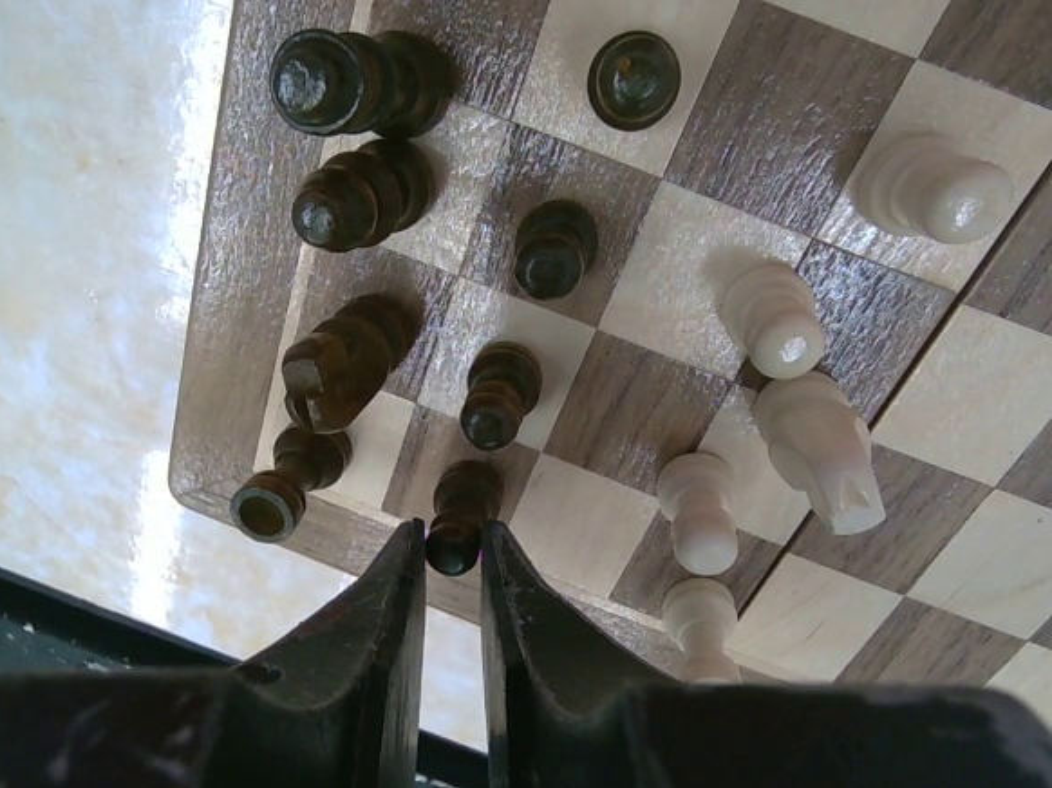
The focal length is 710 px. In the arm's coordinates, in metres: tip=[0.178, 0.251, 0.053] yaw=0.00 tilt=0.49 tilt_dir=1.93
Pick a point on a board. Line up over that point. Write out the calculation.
Board: at (796, 85)
Where the gripper would land: (455, 535)
Offset right in the picture ≈ 0.056 m
Offset up in the picture ≈ 0.086 m
Picture right, in the arm's axes = (cos(yaw), sin(yaw)) = (cos(0.00), sin(0.00)) = (1.000, 0.000)
Picture up, in the arm's axes = (-sin(yaw), cos(yaw)) = (0.000, 1.000)
Move = offset right * picture right + offset up * picture up = 0.056 * (1.000, 0.000) + 0.086 * (0.000, 1.000) = (0.056, 0.086) m
Target = tip + move = (0.178, 0.251) + (0.056, 0.086) = (0.234, 0.337) m
Length of the move = sqrt(0.056^2 + 0.086^2) = 0.103 m
Lined up before the move (within 0.02 m)? 0.103 >= 0.02, so no
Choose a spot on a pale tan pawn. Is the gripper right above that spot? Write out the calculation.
Pale tan pawn: at (920, 188)
Where the gripper would land: (455, 535)
Offset right in the picture ≈ 0.072 m
Offset up in the picture ≈ 0.072 m
Picture right, in the arm's axes = (cos(yaw), sin(yaw)) = (cos(0.00), sin(0.00)) = (1.000, 0.000)
Picture up, in the arm's axes = (-sin(yaw), cos(yaw)) = (0.000, 1.000)
Move = offset right * picture right + offset up * picture up = 0.072 * (1.000, 0.000) + 0.072 * (0.000, 1.000) = (0.072, 0.072) m
Target = tip + move = (0.178, 0.251) + (0.072, 0.072) = (0.250, 0.323) m
Length of the move = sqrt(0.072^2 + 0.072^2) = 0.102 m
Lined up (within 0.02 m)? 0.102 >= 0.02, so no
